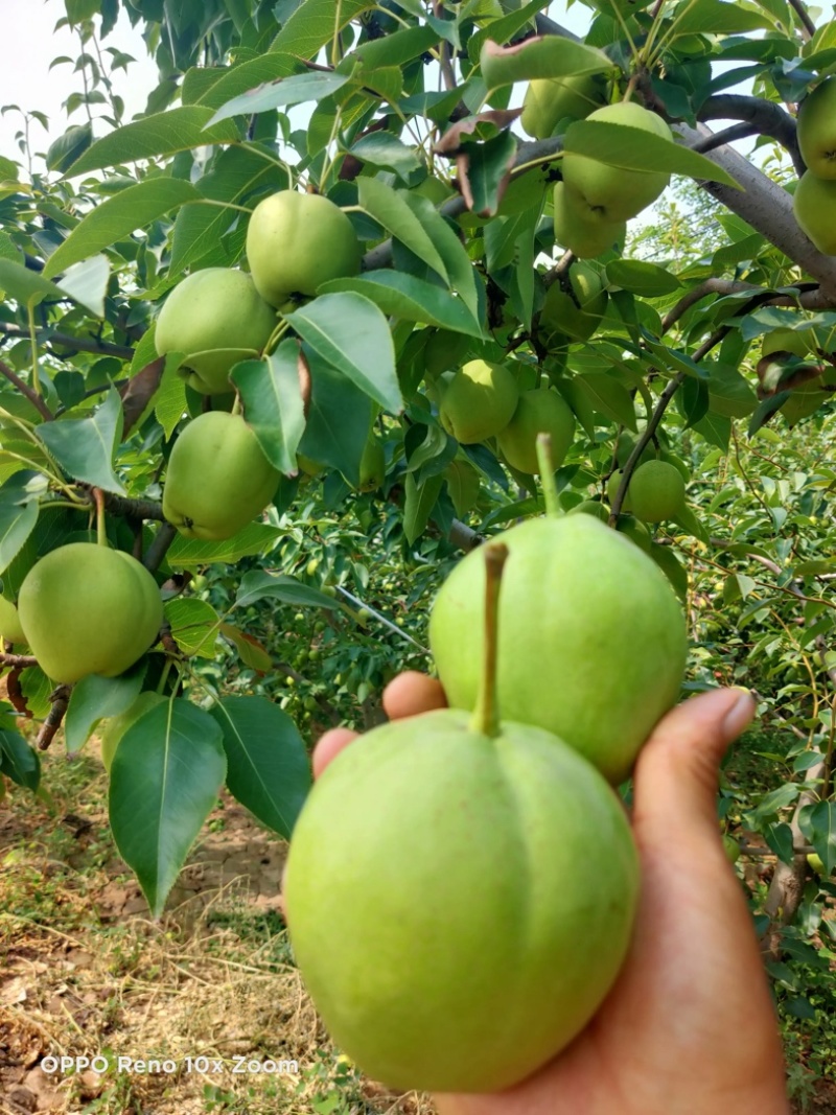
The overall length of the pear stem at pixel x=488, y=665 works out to 37 mm.
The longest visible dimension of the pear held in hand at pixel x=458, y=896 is 100 mm.
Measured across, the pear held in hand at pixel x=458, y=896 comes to 65 mm.
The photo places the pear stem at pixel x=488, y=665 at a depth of 197 mm.
